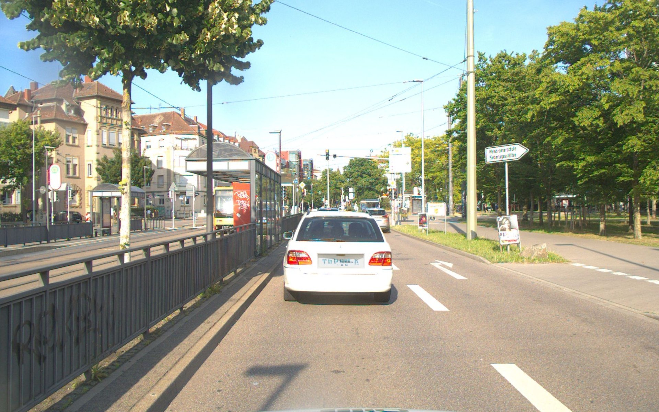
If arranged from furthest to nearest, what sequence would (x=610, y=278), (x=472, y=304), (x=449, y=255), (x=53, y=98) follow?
(x=53, y=98) → (x=449, y=255) → (x=610, y=278) → (x=472, y=304)

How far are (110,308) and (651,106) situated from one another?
2051 cm

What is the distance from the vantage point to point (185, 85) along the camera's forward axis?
7.24 meters

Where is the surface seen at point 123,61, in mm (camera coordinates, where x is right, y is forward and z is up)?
(-2382, 6251, 1518)

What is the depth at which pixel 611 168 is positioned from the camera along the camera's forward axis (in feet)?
73.5

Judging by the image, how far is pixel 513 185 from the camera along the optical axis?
1352 inches

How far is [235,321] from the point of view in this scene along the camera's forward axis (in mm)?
7374

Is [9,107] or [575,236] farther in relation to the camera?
[9,107]

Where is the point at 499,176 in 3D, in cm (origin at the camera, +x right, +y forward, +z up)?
(1208, 4055, 179)

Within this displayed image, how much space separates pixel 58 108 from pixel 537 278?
71.3 metres

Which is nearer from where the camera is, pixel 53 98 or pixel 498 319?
pixel 498 319

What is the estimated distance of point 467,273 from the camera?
45.1 feet

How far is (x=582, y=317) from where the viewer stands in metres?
8.07

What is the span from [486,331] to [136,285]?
4346 millimetres

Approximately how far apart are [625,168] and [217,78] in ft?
65.0

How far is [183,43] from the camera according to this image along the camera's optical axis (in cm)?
625

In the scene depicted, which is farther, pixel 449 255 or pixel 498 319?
pixel 449 255

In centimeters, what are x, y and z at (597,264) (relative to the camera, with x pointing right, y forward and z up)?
(682, 1441, -153)

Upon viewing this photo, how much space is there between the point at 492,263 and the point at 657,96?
888 centimetres

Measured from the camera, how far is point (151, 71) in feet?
21.2

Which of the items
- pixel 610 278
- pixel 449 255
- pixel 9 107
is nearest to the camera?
pixel 610 278

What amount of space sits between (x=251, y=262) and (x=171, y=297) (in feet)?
23.9

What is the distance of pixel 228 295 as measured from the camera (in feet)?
29.5
